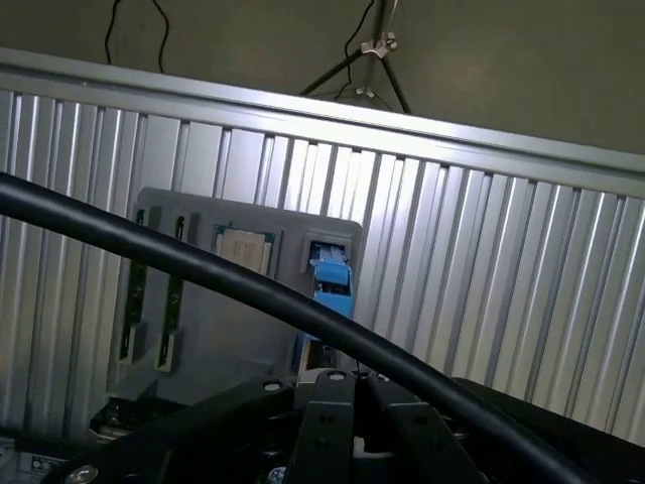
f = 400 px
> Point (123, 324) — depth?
about 13.6 inches
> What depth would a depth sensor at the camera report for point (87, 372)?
about 15.2 inches
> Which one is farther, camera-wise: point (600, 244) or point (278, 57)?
point (278, 57)
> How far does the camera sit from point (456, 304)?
about 14.4 inches
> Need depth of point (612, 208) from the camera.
about 14.0 inches
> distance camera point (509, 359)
about 14.5 inches
